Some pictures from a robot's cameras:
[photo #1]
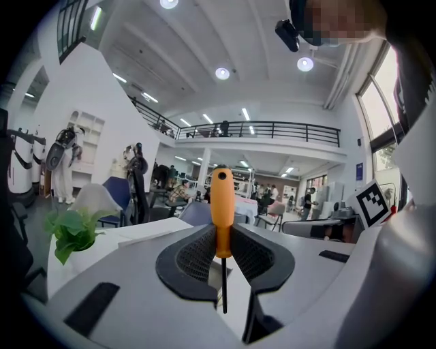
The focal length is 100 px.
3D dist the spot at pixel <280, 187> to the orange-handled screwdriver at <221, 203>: 21.0 ft
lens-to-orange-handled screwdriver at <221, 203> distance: 0.3 ft
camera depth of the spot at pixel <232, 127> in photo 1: 14.1 ft
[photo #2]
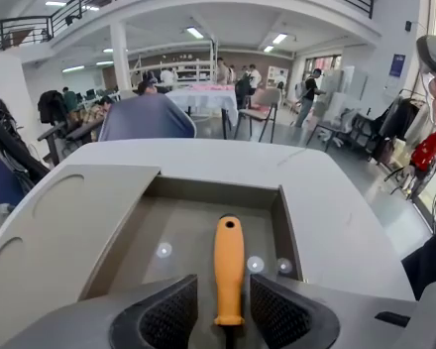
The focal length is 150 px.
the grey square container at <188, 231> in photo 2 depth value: 0.5 ft
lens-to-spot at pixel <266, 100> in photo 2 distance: 6.3 ft
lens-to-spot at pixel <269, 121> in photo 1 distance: 11.1 ft
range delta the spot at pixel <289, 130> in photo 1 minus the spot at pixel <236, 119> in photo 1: -10.6 ft
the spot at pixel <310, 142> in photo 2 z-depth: 8.5 ft
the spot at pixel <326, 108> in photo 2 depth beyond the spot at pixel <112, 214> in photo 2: 10.3 ft
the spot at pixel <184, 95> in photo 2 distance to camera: 4.1 ft
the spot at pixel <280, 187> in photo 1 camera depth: 17.9 ft
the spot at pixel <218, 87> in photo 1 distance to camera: 14.8 ft
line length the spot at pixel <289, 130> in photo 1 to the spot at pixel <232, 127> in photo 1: 7.8 ft
